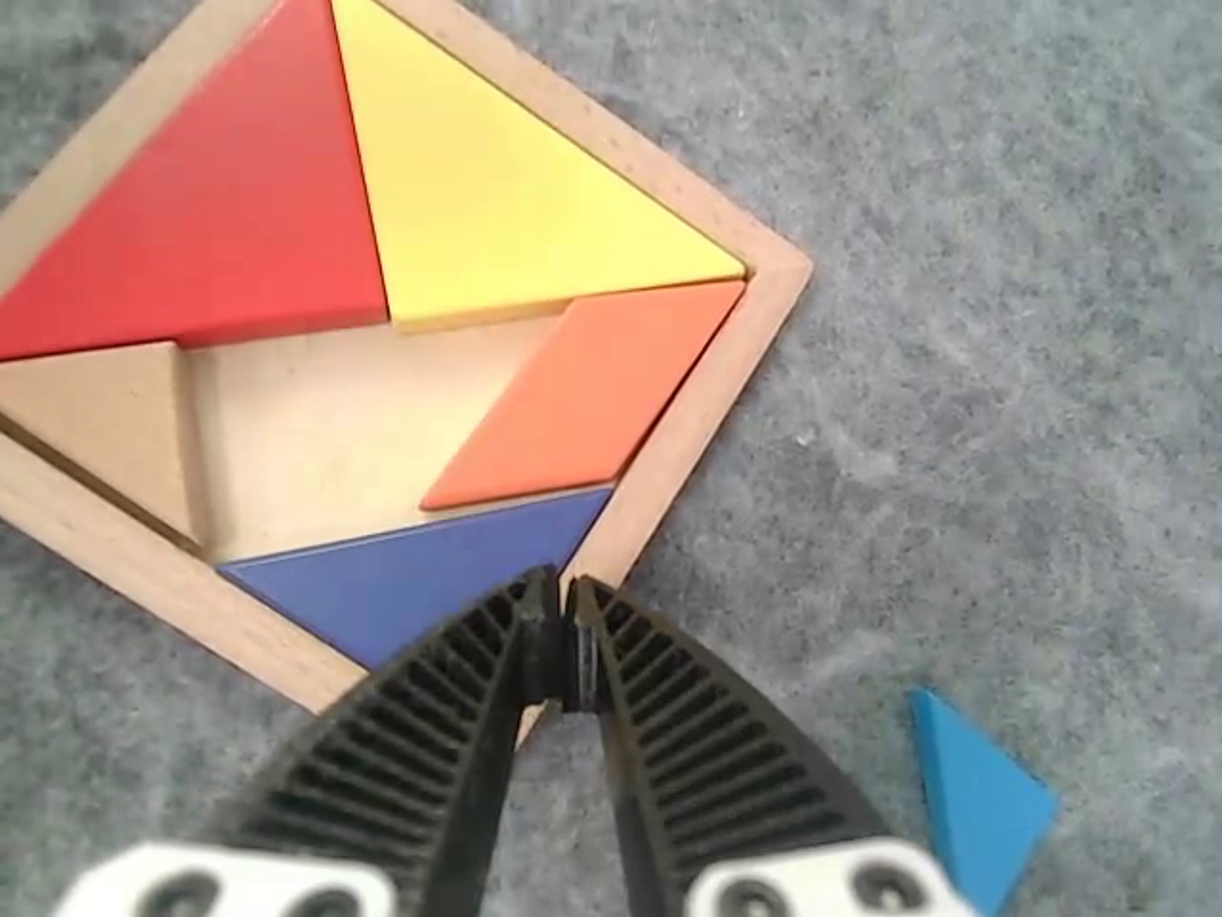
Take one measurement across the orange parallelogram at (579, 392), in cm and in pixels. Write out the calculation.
Physical span ≈ 2.6 cm
Edges: (530, 355), (642, 441)
Span in pixels = √((642 - 530)² + (441 - 355)²) = 141 px
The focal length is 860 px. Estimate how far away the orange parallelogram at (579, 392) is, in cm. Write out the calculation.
Depth = focal length · physical span / span in pixels = 860 · 2.6 / 141 = 15.9 cm
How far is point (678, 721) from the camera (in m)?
0.098
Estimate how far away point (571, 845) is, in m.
0.155
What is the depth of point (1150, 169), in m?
0.211
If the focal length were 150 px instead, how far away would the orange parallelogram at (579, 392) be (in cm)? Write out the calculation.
Depth = focal length · physical span / span in pixels = 150 · 2.6 / 141 = 2.8 cm
